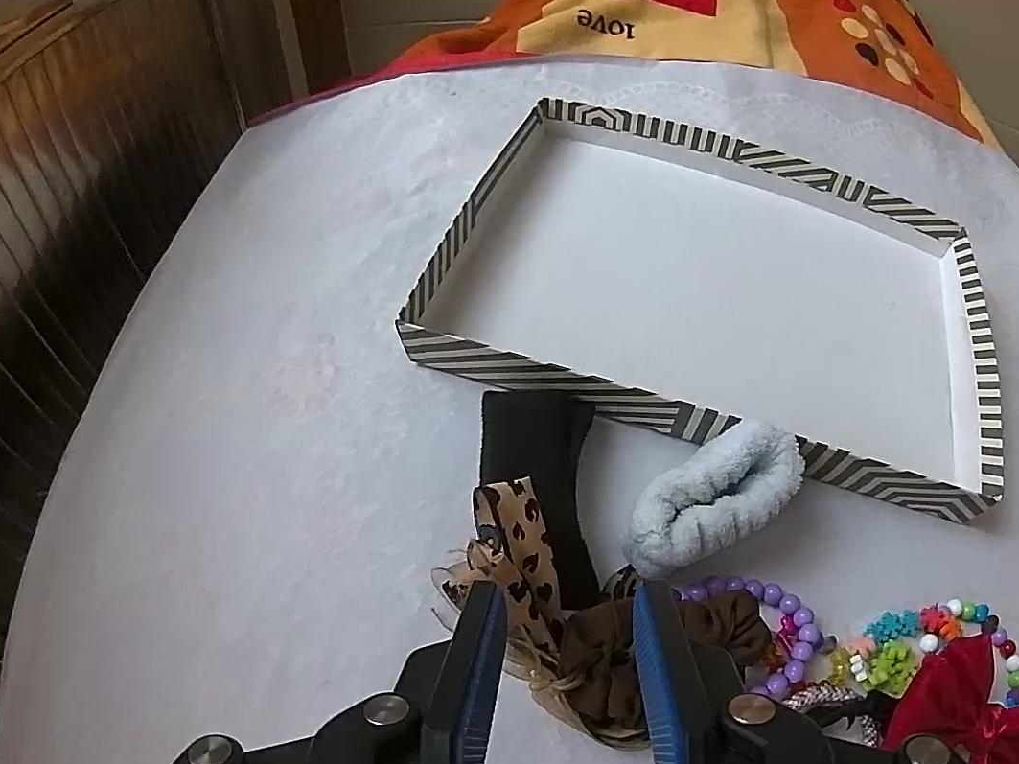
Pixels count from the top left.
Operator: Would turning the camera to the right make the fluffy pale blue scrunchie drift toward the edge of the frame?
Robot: no
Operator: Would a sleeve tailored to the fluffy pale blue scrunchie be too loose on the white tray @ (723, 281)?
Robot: no
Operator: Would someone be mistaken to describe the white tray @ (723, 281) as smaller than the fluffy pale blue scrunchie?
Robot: yes
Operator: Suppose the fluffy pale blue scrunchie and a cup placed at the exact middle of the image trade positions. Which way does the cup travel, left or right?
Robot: right
